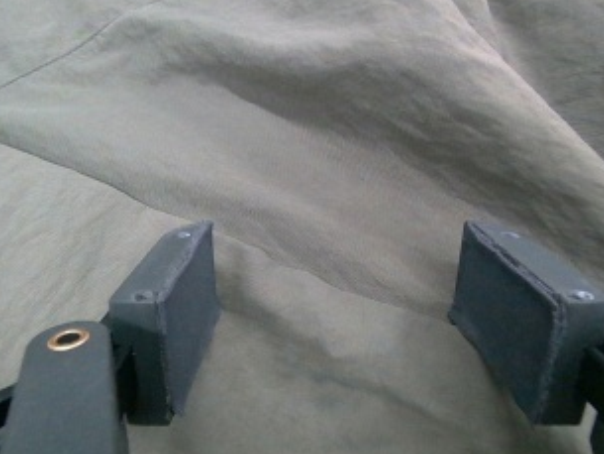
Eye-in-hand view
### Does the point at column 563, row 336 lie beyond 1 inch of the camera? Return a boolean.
true

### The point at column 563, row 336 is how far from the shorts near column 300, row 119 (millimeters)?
90 millimeters

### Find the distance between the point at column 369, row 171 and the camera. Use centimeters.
12.2 centimeters

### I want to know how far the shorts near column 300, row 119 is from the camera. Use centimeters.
12.9 centimeters

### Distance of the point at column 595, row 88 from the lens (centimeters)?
12.8 centimeters

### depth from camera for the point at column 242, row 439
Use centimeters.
9.4 centimeters

